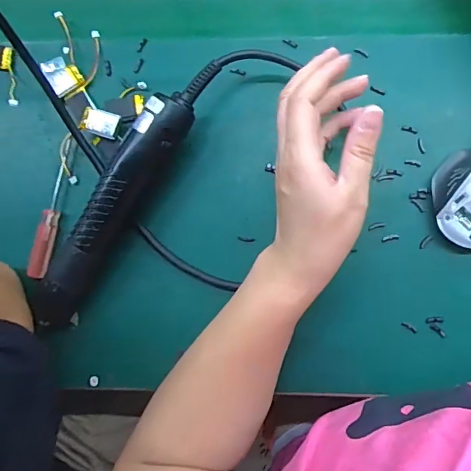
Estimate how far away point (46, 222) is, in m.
0.369
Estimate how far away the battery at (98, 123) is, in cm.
37.6
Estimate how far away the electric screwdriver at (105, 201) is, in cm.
35.6
